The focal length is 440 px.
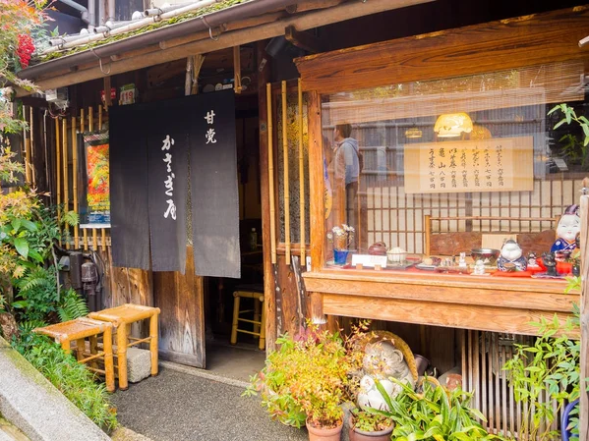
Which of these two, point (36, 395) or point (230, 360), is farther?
point (230, 360)

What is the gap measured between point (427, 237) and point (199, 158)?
3.14 metres

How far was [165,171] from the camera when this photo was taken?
6162 millimetres

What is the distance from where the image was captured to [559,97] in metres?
3.97

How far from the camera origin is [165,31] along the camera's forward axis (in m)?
4.74

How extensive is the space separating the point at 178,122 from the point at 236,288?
11.0 feet

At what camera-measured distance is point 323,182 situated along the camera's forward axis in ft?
16.5

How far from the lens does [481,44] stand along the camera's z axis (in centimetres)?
402

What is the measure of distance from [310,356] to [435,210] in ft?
8.48

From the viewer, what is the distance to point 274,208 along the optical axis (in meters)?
5.80

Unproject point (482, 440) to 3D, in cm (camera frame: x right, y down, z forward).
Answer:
(161, 189, 377)

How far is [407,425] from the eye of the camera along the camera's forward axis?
4.02m

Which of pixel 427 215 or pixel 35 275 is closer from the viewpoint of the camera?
pixel 427 215

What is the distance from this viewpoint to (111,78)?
740 centimetres

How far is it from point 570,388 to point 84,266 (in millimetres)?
7184

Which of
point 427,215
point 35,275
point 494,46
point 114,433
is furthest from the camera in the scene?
point 35,275

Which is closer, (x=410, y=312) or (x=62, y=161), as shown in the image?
(x=410, y=312)

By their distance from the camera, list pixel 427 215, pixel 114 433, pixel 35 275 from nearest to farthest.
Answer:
pixel 114 433
pixel 427 215
pixel 35 275

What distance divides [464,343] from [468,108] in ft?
8.06

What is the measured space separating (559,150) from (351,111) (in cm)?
224

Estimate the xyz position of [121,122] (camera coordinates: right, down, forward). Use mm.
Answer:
(-2576, -1464, 6540)

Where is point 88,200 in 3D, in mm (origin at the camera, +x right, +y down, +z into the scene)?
(-3551, -340, 7590)

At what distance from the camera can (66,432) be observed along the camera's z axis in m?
3.69
